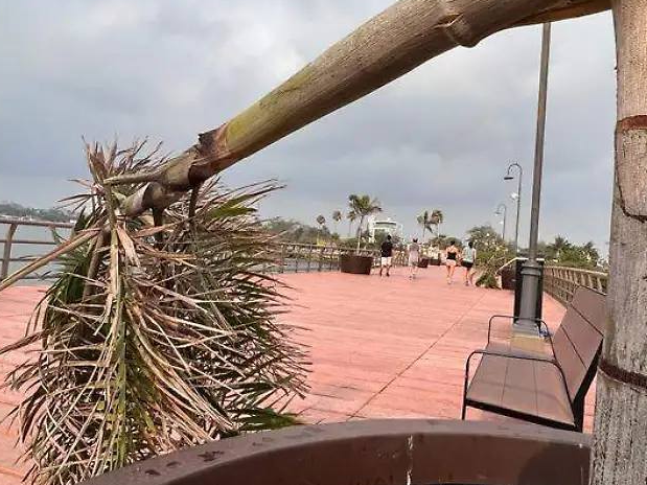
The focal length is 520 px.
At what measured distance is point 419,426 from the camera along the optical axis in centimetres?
117

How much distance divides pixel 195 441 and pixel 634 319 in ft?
3.01

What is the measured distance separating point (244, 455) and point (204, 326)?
32 cm

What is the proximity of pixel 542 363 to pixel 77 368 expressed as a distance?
2.85 metres

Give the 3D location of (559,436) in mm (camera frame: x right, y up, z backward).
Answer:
(527, -428, -1136)

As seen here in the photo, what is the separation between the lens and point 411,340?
206 inches

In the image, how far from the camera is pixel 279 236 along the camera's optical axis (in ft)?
5.32

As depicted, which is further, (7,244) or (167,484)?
(7,244)

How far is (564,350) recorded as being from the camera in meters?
2.78

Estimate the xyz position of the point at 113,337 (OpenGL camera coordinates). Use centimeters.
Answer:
(-41, -18, -114)

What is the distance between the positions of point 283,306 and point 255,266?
16cm

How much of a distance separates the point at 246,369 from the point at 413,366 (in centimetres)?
287

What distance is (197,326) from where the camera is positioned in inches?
48.7

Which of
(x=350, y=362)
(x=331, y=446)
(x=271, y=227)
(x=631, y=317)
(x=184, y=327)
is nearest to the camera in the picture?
(x=631, y=317)

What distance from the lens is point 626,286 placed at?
0.55m

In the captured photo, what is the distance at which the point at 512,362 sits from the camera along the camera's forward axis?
3.13m

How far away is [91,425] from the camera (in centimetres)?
120

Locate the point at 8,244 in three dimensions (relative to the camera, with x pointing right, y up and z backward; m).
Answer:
(-4.39, 0.02, -8.18)

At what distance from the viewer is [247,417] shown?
144 centimetres

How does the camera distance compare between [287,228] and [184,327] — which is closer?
[184,327]

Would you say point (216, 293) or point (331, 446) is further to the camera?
point (216, 293)

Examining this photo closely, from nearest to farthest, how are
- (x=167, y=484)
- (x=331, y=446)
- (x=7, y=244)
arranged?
(x=167, y=484) → (x=331, y=446) → (x=7, y=244)

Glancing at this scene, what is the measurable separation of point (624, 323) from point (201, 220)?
1.13 m
